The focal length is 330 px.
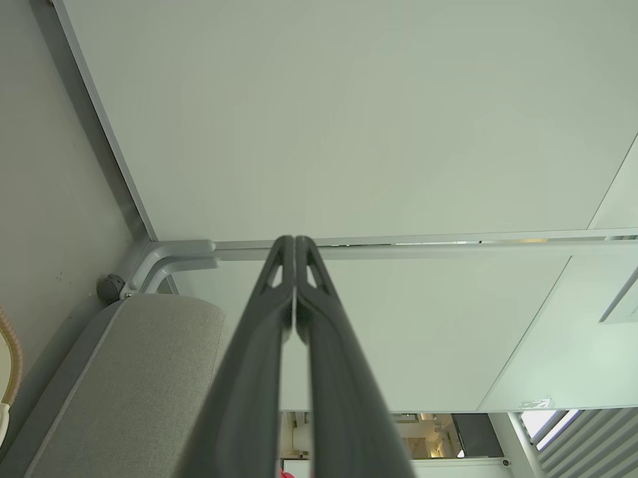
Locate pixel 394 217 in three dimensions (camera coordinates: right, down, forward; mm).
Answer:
(189, -55, 846)

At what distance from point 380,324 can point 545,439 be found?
339.4cm

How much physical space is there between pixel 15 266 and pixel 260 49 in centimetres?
58.7

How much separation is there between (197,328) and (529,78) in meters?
0.789

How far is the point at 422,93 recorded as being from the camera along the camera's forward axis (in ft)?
2.126

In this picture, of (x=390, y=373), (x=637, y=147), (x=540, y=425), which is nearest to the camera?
(x=637, y=147)

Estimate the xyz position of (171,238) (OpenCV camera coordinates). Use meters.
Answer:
(-0.406, -0.002, 0.866)

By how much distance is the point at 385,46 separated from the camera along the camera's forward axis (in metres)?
0.590

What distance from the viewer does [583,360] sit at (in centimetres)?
130.6

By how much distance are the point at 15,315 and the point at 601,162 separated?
47.50 inches

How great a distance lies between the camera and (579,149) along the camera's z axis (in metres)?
0.730

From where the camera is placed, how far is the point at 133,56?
0.574 meters

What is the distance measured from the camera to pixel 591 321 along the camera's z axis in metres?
1.147

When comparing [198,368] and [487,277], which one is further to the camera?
[487,277]

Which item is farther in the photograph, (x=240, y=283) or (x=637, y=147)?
(x=240, y=283)

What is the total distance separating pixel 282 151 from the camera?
2.351 ft

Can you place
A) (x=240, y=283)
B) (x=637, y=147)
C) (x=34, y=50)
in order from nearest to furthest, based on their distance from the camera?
(x=34, y=50) → (x=637, y=147) → (x=240, y=283)

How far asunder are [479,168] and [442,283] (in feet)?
1.252

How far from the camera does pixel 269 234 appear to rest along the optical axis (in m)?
0.870

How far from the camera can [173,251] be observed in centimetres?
88.1

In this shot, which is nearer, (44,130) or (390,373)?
(44,130)

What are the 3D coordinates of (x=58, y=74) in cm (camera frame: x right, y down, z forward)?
(-54.0, -34.5, 60.2)

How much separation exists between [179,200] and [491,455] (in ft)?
15.148
